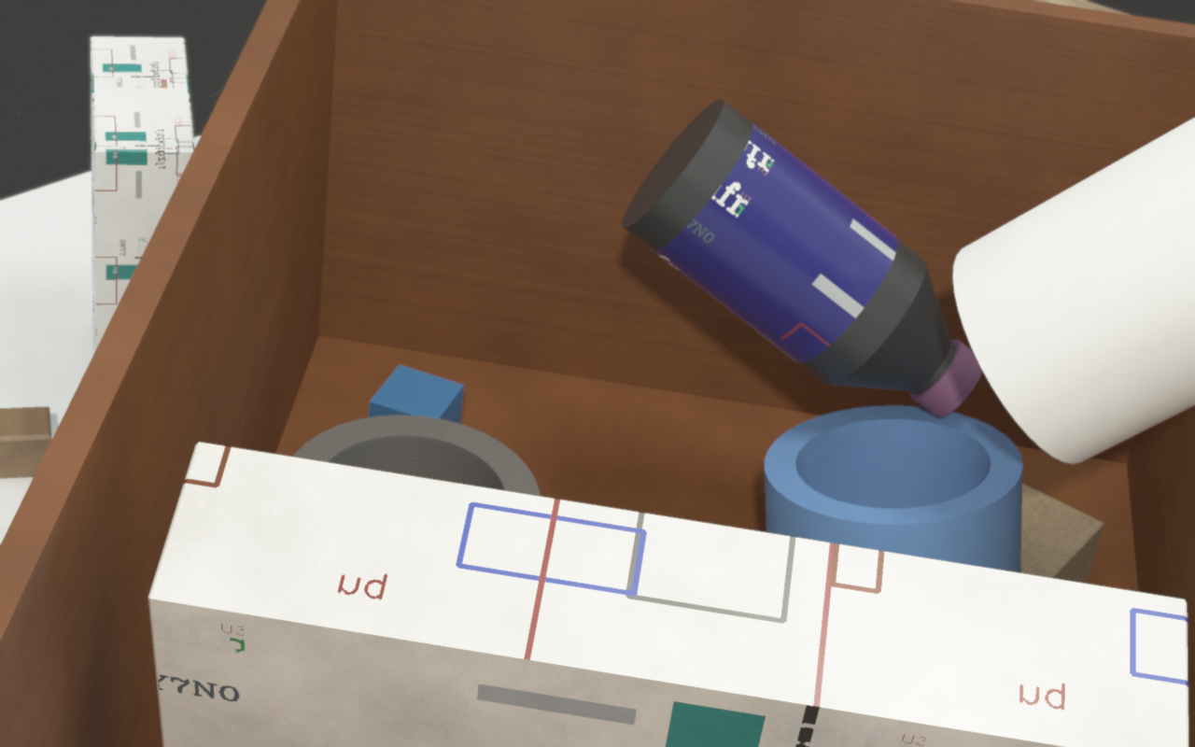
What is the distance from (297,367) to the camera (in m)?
1.125

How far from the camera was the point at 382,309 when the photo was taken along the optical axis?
116.4 centimetres

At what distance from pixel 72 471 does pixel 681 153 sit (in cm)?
33.8

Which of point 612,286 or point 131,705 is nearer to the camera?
point 131,705

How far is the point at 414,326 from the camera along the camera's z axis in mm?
1167

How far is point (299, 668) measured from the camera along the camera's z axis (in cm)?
74.9

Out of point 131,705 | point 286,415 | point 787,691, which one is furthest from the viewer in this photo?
point 286,415

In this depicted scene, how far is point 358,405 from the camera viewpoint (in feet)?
3.727

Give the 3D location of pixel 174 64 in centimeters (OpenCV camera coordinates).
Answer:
(-17.8, -13.0, 107.0)

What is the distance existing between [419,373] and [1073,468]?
30.1cm

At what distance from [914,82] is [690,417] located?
19.1cm

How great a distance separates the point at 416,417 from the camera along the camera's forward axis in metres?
1.054

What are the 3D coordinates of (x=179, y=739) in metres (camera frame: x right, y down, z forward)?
(-0.130, 0.114, 0.789)

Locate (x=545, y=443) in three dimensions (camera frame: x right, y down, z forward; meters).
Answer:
(-0.023, 0.031, 1.129)

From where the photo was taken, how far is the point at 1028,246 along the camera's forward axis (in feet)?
2.972

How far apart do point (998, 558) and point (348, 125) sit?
345mm

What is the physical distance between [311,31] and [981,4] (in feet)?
0.899

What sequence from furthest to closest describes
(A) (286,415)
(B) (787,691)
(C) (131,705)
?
(A) (286,415) > (C) (131,705) > (B) (787,691)

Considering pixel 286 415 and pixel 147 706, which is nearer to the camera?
pixel 147 706

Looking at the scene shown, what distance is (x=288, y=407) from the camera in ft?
3.672

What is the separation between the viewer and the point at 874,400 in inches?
45.70

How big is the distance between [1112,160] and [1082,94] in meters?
0.034
